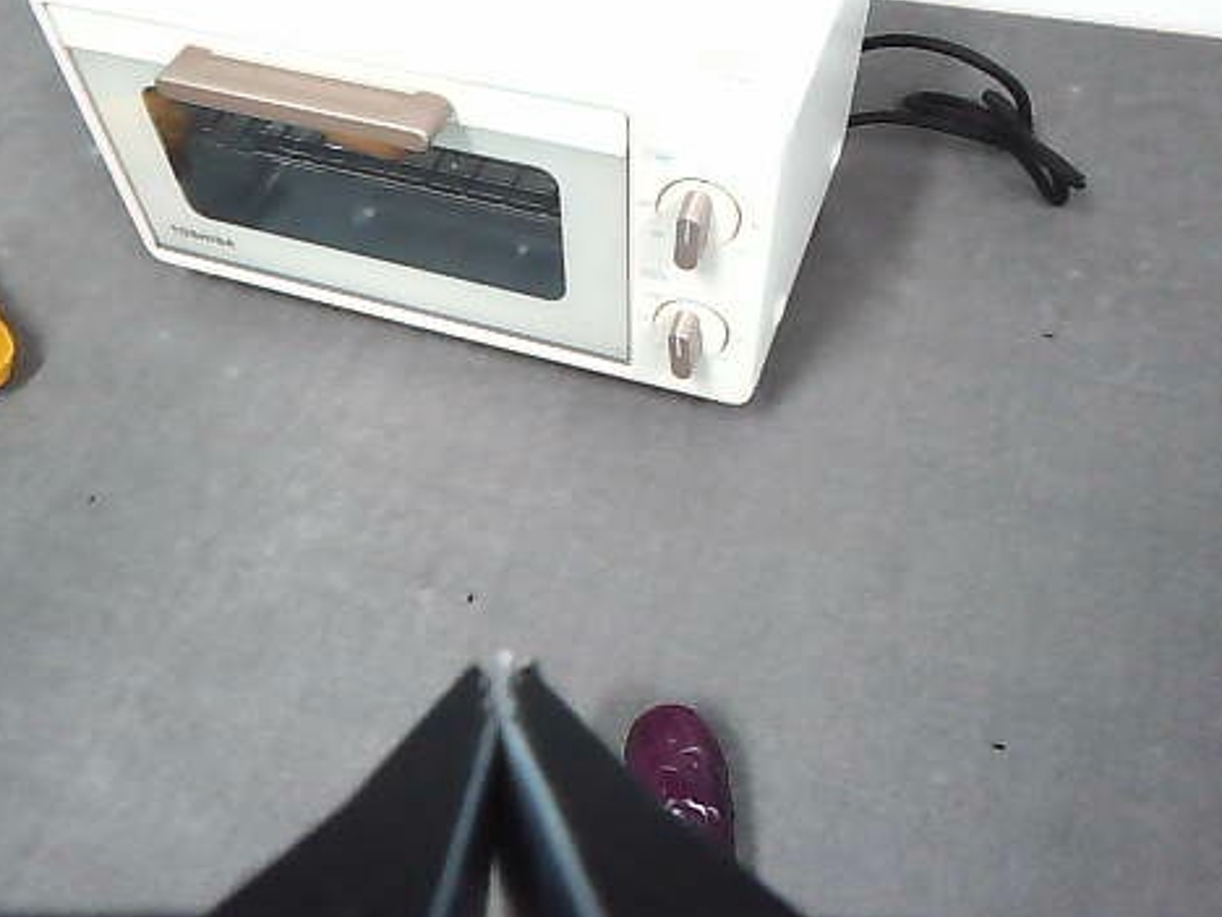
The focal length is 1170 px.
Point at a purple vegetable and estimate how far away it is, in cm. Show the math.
Location: (672, 753)
Edges: (641, 719), (732, 817)
Span in the image = sqrt((732 - 641)**2 + (817 - 719)**2) = 134 px
True span ~ 5.3 cm
Depth = focal length * true span / span in the image = 1170 * 5.3 / 134 = 46.3 cm
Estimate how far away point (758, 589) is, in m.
0.572
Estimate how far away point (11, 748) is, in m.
0.552
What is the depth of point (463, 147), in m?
0.531
